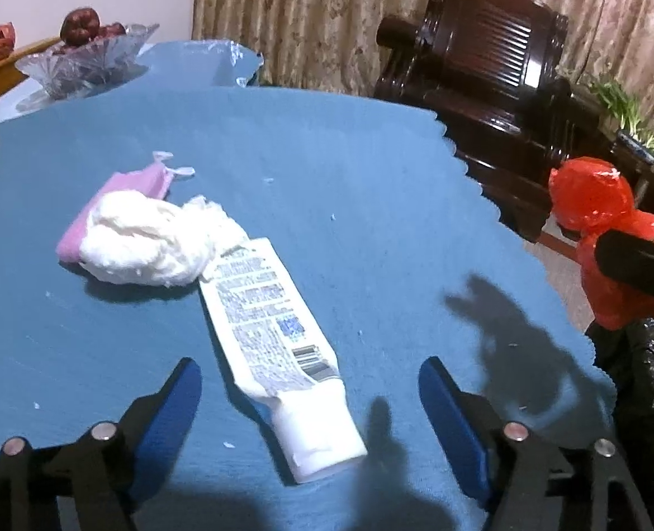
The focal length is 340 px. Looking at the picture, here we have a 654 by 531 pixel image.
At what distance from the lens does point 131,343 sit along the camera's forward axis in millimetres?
138

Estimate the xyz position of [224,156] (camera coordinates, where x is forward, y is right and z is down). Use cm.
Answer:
(26.7, -8.4, -9.1)

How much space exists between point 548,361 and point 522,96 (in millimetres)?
1668

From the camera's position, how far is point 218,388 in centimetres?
13.2

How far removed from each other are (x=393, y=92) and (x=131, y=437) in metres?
1.252

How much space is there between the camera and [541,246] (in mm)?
1176

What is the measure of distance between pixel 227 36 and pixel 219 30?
0.265 ft

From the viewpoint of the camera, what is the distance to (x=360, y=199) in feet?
0.814

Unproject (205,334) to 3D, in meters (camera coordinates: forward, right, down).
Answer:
(0.150, -0.056, 0.032)

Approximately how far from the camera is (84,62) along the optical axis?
1.144 feet

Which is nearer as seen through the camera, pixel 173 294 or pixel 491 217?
pixel 173 294

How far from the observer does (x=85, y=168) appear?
0.238 m

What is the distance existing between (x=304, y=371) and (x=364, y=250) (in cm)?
9.8

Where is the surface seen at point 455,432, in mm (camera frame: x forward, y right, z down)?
(79, 34, 44)

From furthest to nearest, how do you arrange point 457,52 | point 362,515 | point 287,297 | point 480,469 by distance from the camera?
1. point 457,52
2. point 287,297
3. point 362,515
4. point 480,469

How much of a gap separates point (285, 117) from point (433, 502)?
1.113ft

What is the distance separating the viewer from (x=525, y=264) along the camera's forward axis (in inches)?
9.10

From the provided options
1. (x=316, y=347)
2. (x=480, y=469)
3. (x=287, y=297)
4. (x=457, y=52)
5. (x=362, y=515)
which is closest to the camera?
(x=480, y=469)

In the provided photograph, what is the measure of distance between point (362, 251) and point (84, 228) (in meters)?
0.163

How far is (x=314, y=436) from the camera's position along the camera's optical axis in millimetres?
103

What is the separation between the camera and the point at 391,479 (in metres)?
0.115

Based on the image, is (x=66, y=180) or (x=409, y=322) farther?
(x=66, y=180)

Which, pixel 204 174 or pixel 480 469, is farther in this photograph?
pixel 204 174
